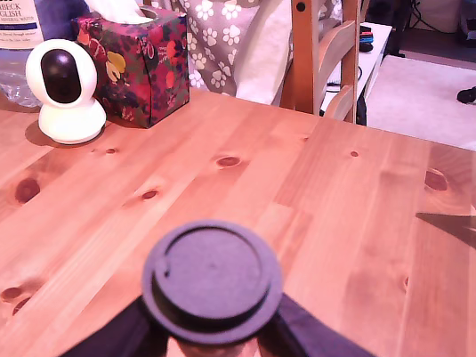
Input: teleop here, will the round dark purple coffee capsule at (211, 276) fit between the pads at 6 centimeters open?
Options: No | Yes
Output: Yes
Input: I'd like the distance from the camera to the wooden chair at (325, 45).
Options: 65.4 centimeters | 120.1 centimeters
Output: 65.4 centimeters
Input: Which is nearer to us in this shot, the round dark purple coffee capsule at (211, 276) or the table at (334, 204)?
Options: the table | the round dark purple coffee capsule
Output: the round dark purple coffee capsule
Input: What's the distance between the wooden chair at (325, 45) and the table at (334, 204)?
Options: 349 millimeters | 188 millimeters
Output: 349 millimeters
